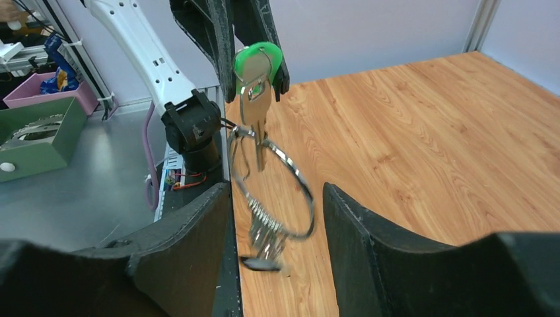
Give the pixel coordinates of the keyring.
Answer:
[300,181]

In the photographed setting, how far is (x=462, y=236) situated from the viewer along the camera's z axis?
0.395 meters

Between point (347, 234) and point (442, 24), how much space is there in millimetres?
871

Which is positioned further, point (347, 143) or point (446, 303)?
point (347, 143)

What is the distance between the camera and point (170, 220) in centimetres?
9.4

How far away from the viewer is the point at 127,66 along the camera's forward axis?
0.689 meters

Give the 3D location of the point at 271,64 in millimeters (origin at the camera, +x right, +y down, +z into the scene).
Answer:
(-2, -41, 127)

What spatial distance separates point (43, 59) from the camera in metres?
0.988

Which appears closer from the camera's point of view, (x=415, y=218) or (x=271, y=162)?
(x=415, y=218)

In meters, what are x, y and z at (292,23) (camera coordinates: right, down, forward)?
(0.037, -0.326, 0.689)

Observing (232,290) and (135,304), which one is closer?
(135,304)

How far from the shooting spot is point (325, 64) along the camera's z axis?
0.775 meters

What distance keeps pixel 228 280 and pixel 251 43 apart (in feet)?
1.094

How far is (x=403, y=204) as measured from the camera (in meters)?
0.443

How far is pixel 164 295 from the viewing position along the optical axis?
6.7 centimetres

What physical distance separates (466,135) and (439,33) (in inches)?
15.33

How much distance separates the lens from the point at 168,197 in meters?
0.497

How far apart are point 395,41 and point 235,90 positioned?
77.2 centimetres
